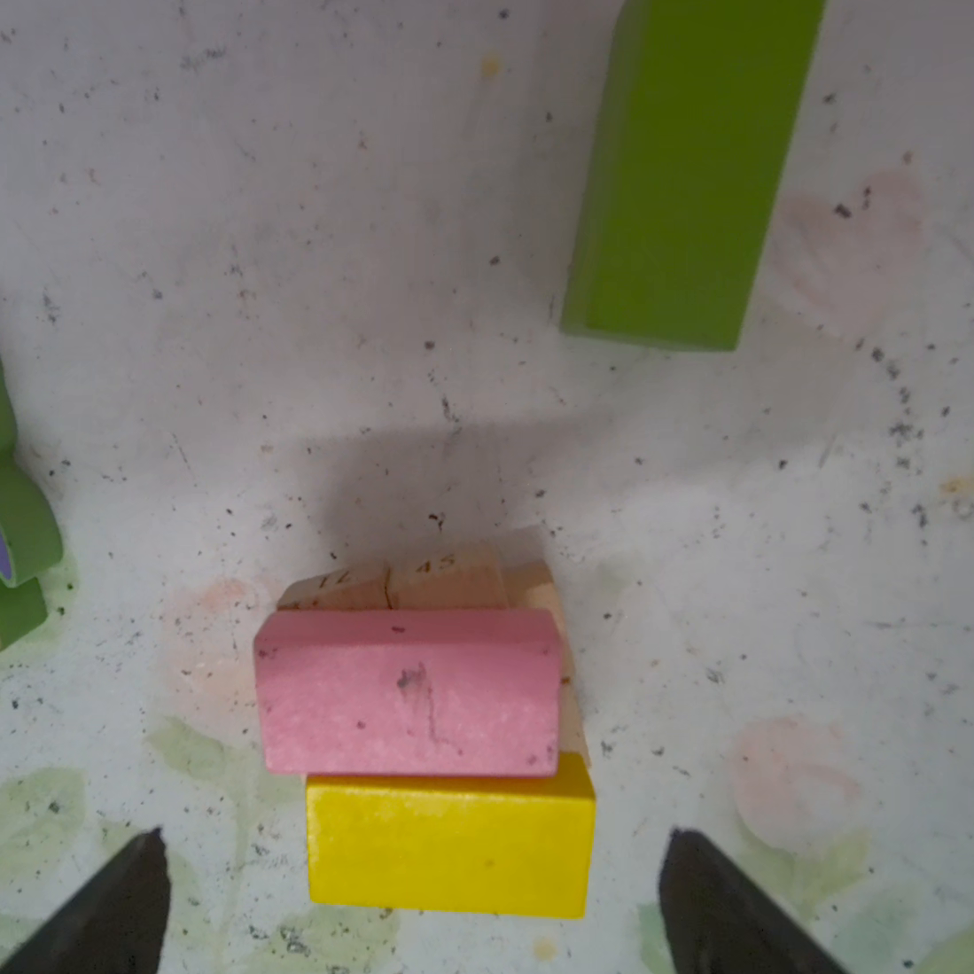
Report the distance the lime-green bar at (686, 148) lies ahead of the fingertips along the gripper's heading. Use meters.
Approximately 0.059 m.
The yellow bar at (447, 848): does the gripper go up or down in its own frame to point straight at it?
To aim directly at the yellow bar at (447, 848), the end effector must shift, in its own frame, down.
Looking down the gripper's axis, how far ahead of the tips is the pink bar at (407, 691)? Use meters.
Roughly 0.029 m ahead of the tips.
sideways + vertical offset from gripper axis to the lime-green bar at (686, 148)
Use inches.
Go 1.9 in to the right and 3.8 in up.
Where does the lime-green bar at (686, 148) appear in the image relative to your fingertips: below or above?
The lime-green bar at (686, 148) appears above the fingertips in the image.
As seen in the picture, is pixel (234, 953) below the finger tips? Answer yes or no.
Yes.
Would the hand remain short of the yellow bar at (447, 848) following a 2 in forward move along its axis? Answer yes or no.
no
